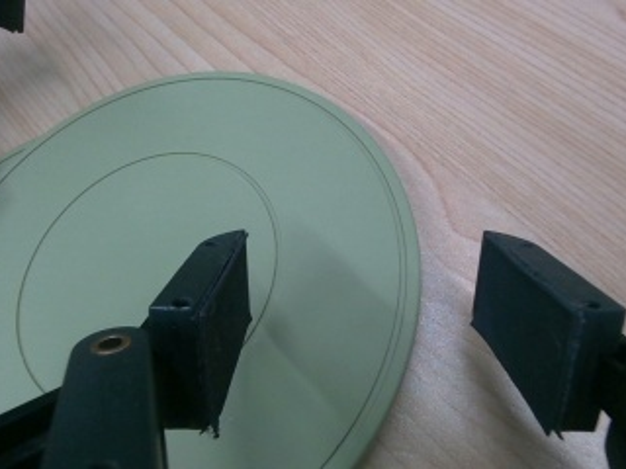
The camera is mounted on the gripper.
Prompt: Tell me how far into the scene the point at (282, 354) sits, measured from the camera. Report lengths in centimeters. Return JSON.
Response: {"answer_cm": 9.9}

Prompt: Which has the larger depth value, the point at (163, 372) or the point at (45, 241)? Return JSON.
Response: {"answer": "point at (45, 241)"}

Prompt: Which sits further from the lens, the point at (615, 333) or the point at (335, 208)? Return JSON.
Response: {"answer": "point at (335, 208)"}

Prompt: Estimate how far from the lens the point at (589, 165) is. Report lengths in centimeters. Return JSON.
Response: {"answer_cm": 13.1}

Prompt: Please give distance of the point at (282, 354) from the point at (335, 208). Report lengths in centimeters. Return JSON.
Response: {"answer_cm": 4.3}

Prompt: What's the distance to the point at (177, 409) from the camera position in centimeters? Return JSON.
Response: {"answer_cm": 6.7}

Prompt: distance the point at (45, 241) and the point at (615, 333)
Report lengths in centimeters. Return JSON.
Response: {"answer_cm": 15.0}

